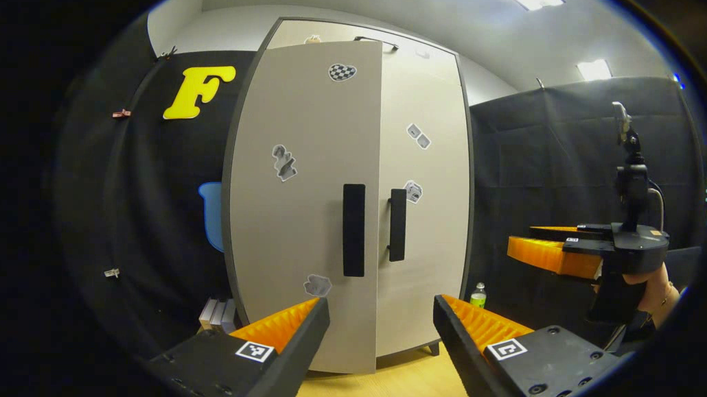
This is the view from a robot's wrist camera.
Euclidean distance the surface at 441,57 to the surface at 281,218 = 0.669 metres
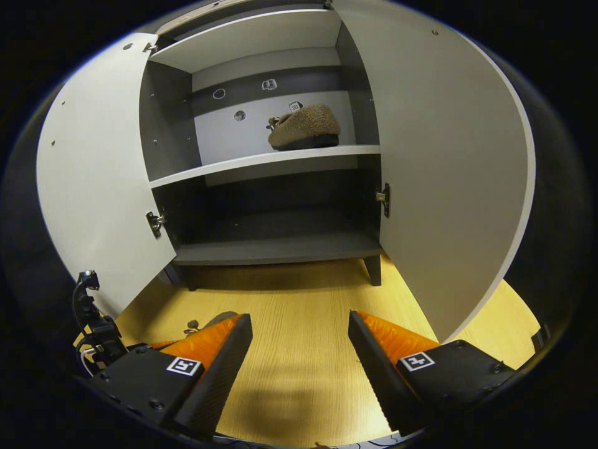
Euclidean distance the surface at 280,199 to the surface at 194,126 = 0.414 metres
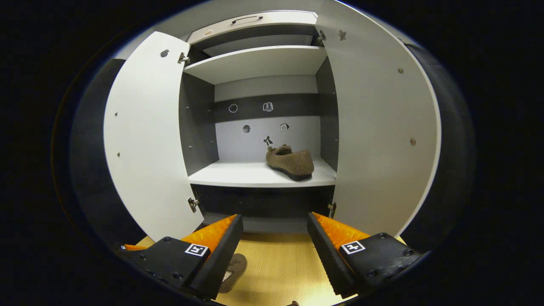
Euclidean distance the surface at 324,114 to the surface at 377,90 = 0.369 metres
